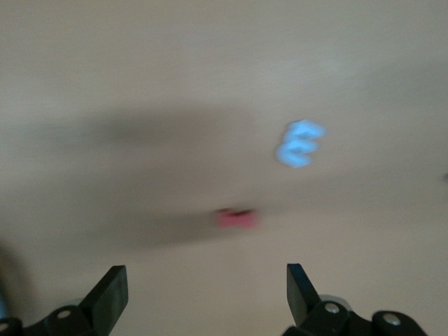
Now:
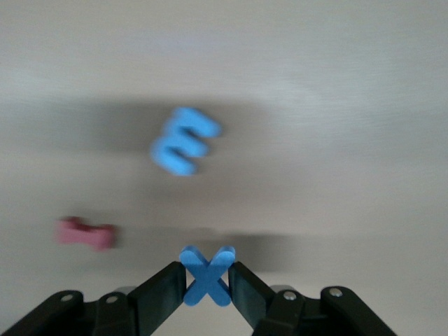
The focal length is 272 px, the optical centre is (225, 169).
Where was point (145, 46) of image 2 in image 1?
[295, 81]
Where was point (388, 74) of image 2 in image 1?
out of view
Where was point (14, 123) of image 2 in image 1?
[212, 150]
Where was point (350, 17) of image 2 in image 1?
[425, 33]
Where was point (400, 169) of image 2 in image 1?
out of view
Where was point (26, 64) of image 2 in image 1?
[217, 109]
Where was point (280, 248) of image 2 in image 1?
[398, 194]
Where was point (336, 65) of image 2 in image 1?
[419, 66]
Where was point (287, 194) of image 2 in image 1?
[398, 157]
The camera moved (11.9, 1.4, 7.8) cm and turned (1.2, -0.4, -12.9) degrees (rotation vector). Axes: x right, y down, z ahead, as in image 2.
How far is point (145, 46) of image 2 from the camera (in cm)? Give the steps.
In image 1: (295, 81)
Lens distortion: small
Without the rotation = (295, 81) rotated by (-1.2, 0.4, 12.9) degrees = (314, 105)
Shift in x = 314 − 145 = 169 px
Pixels from centre = 314 − 225 = 89 px
Depth = (focal length × move right − pixels from centre × move ahead) ÷ shift = (272 × 11.9 − 89 × 7.8) ÷ 169 = (3236.8 − 694.2) ÷ 169 = 2542.6 ÷ 169 = 15.0 cm
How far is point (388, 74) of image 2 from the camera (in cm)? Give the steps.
In image 1: out of view, so can't triangulate
Depth ≈ 15.0 cm
